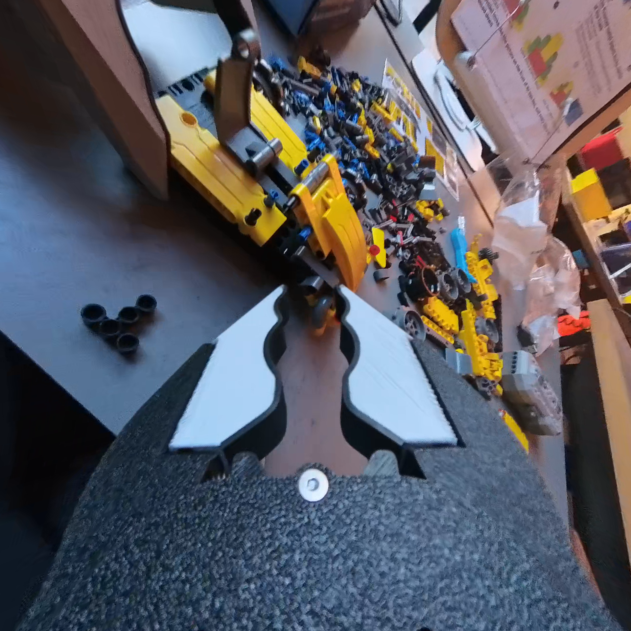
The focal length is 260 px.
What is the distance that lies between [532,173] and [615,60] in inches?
8.65

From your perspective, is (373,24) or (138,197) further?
(373,24)

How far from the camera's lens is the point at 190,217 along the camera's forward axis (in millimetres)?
144

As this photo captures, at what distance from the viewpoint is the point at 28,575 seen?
14.1 centimetres

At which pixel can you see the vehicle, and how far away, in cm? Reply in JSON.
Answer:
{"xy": [238, 177], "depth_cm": 12.9}

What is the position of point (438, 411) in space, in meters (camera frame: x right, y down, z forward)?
(0.033, 0.026, 0.071)

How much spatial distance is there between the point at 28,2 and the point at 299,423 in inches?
7.14

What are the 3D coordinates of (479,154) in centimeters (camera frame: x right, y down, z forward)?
(34.8, -34.0, 56.1)

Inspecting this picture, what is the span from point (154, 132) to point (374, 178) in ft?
0.688

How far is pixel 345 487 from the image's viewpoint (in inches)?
2.02

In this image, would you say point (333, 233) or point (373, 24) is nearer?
point (333, 233)

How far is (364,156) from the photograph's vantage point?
0.864 feet

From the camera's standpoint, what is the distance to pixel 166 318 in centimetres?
12.4

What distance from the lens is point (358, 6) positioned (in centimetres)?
30.5

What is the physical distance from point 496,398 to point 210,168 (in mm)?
364

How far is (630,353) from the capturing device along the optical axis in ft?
1.885

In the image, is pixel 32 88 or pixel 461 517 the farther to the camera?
pixel 32 88

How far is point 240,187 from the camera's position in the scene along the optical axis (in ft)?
0.421
